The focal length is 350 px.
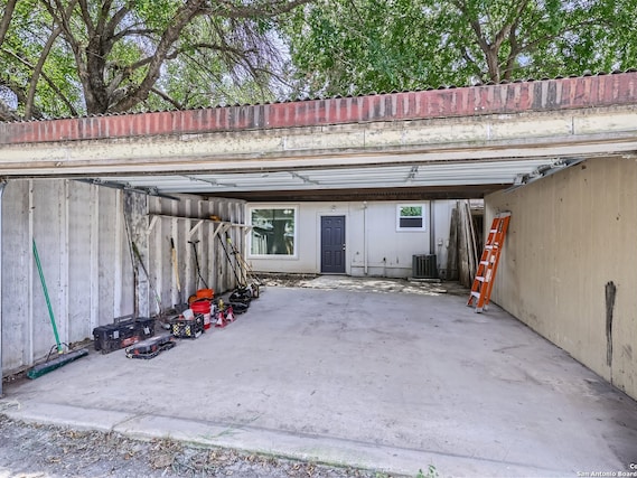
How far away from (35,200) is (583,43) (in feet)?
33.5

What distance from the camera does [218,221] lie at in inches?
299

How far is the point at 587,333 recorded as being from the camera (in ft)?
11.9

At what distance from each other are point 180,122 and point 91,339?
3.49 metres

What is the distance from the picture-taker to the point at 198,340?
4.71 m

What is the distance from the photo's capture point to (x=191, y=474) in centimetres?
213

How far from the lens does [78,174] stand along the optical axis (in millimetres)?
3205

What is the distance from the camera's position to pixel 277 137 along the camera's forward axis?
96.3 inches

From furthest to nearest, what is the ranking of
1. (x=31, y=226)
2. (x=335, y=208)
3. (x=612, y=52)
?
1. (x=335, y=208)
2. (x=612, y=52)
3. (x=31, y=226)

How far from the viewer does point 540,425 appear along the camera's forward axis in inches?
99.4

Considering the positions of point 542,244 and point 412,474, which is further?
point 542,244

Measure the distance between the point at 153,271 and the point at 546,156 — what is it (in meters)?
5.64

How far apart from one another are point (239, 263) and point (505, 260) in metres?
5.94

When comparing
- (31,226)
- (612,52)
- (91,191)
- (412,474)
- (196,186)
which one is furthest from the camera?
(612,52)

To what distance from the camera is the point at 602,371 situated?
3336 mm

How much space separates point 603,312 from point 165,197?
6380 millimetres

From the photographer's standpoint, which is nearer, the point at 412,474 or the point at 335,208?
the point at 412,474

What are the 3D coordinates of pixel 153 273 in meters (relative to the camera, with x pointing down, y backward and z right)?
(0.58, -5.81, -2.75)

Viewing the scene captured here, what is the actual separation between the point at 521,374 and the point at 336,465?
2327 mm

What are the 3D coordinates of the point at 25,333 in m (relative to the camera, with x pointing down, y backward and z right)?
(0.99, -3.66, -3.07)

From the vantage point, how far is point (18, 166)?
2.89 m

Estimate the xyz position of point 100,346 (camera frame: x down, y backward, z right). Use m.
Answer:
(1.30, -4.23, -2.65)

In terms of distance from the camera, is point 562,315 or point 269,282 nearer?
point 562,315
